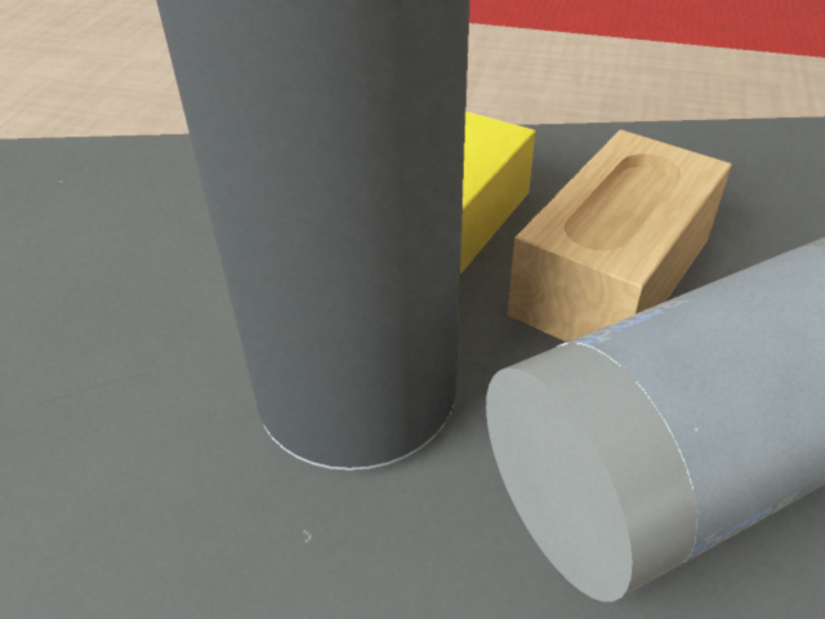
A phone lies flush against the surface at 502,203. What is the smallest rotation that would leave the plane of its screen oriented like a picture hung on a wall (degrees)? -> 0
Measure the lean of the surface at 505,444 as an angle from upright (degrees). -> 0
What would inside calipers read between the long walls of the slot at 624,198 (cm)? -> 1.8
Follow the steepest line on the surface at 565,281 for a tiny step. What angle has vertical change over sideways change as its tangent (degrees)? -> 90
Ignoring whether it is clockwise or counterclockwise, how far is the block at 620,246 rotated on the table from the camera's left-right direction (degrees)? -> 55
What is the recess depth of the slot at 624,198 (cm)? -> 0.5
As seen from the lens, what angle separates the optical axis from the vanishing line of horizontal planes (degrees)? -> 44
